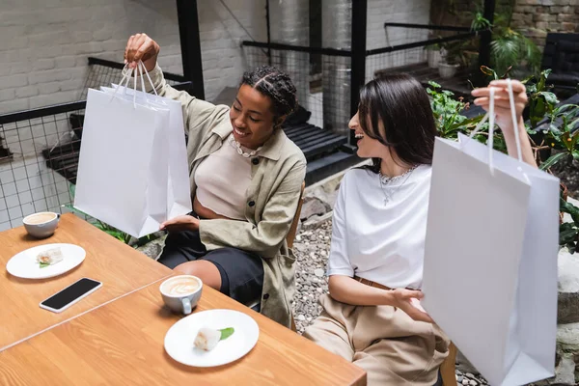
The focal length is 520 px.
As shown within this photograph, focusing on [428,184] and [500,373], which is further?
[428,184]

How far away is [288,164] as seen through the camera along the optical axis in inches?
63.0

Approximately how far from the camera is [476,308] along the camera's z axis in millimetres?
836

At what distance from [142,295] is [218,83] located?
3.55 metres

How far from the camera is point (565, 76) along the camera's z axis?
5.27 metres

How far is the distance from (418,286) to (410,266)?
5cm

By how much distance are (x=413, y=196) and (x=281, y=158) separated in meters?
0.47

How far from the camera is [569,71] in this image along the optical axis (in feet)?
18.0

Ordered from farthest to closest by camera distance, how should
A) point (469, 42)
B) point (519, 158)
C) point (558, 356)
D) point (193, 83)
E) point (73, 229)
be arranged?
point (469, 42) → point (193, 83) → point (558, 356) → point (73, 229) → point (519, 158)

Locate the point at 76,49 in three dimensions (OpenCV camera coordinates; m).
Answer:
(-1.51, -1.02, 3.70)

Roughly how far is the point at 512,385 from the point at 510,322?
0.11m

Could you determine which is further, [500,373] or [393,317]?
[393,317]

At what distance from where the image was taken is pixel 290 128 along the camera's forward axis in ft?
13.2

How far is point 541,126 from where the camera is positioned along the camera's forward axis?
7.87ft

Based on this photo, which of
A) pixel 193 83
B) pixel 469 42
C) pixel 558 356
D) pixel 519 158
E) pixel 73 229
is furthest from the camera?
pixel 469 42

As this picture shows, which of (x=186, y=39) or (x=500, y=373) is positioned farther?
(x=186, y=39)

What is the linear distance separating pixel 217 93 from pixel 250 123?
10.1 feet

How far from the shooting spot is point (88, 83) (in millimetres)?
3787

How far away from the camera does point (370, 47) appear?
218 inches

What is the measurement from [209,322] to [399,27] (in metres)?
5.43

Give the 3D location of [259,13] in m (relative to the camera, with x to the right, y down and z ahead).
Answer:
(-0.27, -1.59, 4.63)

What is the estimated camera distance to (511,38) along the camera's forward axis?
5531mm

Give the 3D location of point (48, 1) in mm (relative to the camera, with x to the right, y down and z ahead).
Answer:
(-1621, -1289, 3510)
